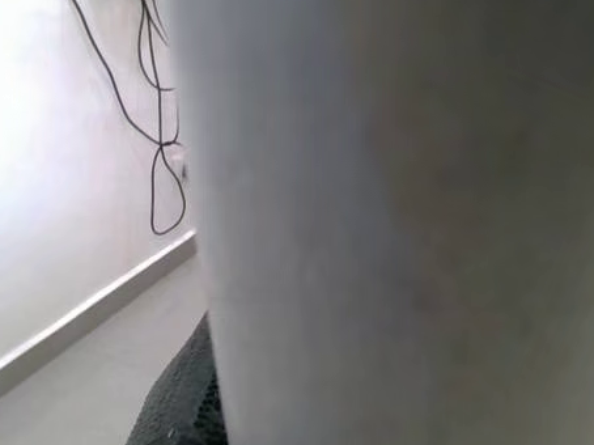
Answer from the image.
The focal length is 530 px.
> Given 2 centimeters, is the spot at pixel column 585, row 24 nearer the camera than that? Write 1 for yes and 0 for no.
0
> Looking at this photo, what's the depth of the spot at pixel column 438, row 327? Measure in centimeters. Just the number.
5.0
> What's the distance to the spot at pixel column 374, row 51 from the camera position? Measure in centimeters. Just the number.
4.1
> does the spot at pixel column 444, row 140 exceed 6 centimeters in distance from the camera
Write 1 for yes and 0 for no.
0
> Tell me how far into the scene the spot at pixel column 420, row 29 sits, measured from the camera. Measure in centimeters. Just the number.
4.0
